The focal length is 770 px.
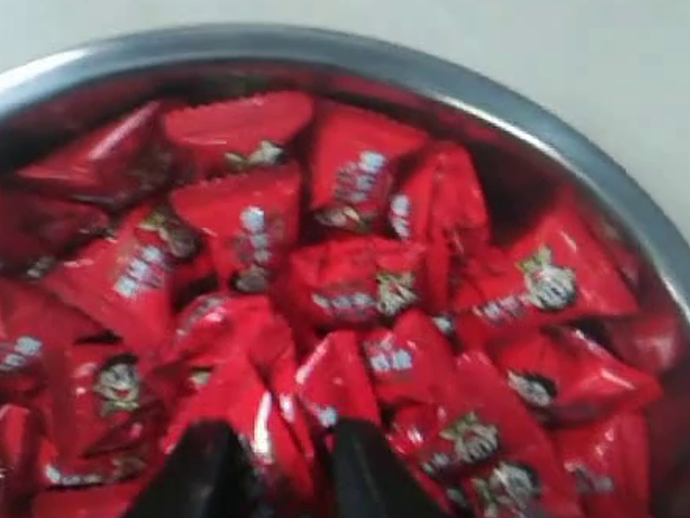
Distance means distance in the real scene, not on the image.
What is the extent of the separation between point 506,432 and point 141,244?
100mm

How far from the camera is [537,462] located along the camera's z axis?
19.5 centimetres

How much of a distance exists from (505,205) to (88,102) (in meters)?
0.10

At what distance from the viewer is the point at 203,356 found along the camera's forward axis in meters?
0.17

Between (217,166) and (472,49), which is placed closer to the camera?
(217,166)

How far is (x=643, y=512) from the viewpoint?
193mm

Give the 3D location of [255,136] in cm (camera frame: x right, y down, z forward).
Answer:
(-1.9, -2.6, 16.1)

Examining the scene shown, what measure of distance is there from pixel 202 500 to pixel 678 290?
0.12 m

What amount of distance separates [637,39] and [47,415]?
16.9 centimetres

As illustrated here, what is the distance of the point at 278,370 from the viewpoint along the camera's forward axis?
0.18 m

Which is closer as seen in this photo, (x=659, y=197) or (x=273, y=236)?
(x=273, y=236)

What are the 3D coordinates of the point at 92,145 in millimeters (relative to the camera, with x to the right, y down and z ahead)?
(-55, -25, 164)

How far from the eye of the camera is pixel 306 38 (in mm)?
152

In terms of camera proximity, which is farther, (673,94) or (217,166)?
(673,94)

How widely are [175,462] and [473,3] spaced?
140 millimetres

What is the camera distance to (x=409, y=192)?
0.590 ft

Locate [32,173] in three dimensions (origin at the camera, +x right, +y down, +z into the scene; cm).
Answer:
(-6.7, -1.8, 16.2)

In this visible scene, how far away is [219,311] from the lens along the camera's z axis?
6.96 inches

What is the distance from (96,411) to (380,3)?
0.12 meters

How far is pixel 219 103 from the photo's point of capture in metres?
0.16

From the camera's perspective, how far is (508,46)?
19.5 centimetres
